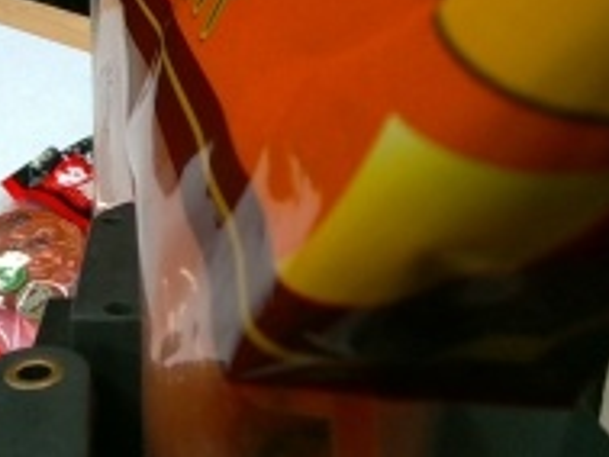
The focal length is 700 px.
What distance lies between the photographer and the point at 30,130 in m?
0.437

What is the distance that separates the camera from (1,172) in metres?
0.403

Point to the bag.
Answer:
(488, 143)

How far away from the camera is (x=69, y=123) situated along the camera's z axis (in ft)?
1.459

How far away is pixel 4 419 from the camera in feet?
0.213

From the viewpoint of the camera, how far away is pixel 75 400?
0.225 ft

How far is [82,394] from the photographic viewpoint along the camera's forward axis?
0.229 feet
